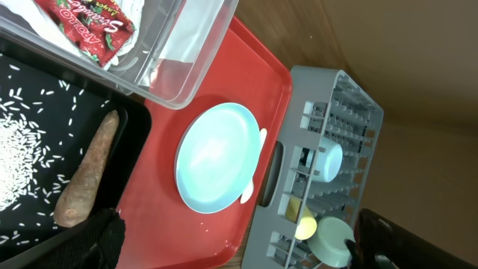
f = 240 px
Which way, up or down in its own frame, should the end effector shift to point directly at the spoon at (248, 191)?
You'd move down.
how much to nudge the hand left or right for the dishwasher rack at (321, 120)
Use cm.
Should be 16.5 cm to the right.
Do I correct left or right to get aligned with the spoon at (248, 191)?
Confirmed: right.
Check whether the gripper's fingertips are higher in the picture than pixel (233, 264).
Yes.
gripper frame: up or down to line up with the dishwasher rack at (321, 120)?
Move down.
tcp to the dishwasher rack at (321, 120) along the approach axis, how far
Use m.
0.381 m ahead.
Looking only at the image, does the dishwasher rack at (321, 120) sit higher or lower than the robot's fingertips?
The dishwasher rack at (321, 120) is higher in the image.
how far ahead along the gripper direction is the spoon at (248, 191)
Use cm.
The spoon at (248, 191) is 31.8 cm ahead.
